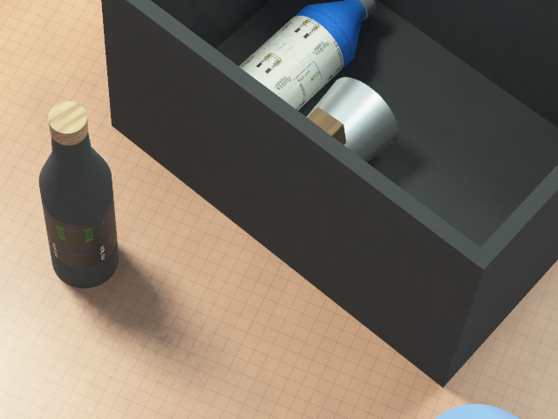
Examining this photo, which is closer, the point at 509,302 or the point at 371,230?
the point at 371,230

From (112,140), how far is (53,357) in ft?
0.745

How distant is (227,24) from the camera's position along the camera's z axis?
4.949 ft

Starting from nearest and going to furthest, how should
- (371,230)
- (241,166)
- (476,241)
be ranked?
(371,230) < (241,166) < (476,241)

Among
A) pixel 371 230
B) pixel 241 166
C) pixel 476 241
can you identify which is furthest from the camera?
pixel 476 241

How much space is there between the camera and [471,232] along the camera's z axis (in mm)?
1432

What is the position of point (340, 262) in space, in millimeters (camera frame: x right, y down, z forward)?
(52, 45, 1328)

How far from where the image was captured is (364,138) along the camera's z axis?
1.404 metres

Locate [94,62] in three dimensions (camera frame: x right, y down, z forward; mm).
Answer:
(-179, -143, 1510)

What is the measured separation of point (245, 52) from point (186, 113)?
0.198 meters

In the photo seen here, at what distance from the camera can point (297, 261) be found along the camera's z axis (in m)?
1.388

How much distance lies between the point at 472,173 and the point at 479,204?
34 mm

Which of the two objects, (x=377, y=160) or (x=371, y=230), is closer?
(x=371, y=230)

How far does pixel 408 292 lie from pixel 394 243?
0.196ft

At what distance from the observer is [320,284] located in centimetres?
138.7

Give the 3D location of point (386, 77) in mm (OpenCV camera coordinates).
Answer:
(105, -128, 1514)

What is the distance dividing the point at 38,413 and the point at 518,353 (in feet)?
1.383

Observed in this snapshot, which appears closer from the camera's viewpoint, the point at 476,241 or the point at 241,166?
the point at 241,166

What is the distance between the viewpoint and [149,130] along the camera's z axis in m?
1.421

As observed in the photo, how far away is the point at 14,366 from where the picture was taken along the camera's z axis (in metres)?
1.347

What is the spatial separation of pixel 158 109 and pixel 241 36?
18.8cm

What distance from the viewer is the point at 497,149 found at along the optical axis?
1.479 metres

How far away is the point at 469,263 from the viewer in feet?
3.850
